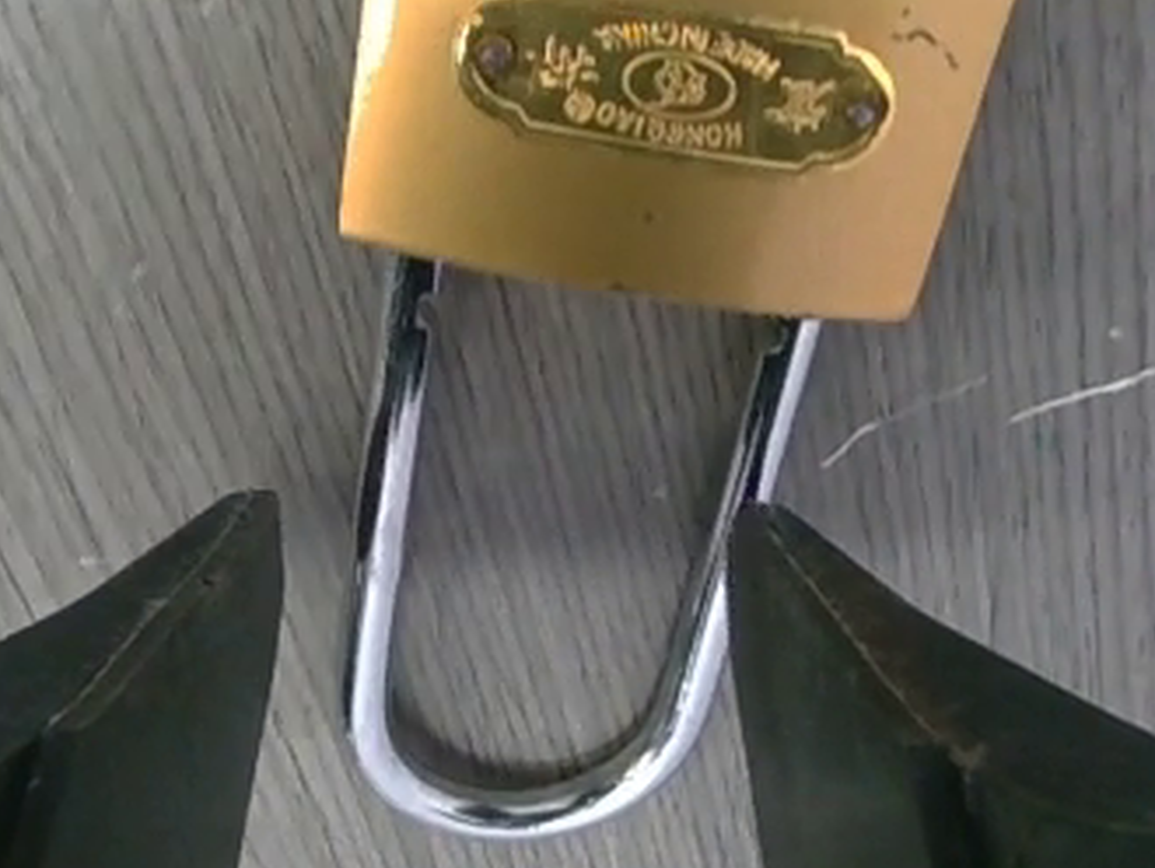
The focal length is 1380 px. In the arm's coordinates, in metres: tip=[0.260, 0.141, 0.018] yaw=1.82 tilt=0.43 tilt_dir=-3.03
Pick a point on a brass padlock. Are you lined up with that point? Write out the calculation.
Brass padlock: pixel (684, 22)
Spot straight below the gripper: (496, 481)
Error right in the image ≈ 0.016 m
Error up in the image ≈ 0.056 m
Image right, in the arm's axes = (cos(yaw), sin(yaw)) = (cos(1.82), sin(1.82)) = (-0.247, 0.969)
Image up, in the arm's axes = (-sin(yaw), cos(yaw)) = (-0.969, -0.247)
Move = error right × image right + error up × image up = 0.016 × (-0.247, 0.969) + 0.056 × (-0.969, -0.247) = (-0.058, 0.002) m
Target = tip + move = (0.260, 0.141) + (-0.058, 0.002) = (0.202, 0.143) m
Distance to move = √((-0.058)² + 0.002²) = 0.058 m
Lined up (within 0.02 m)? 0.058 ≥ 0.02, so no
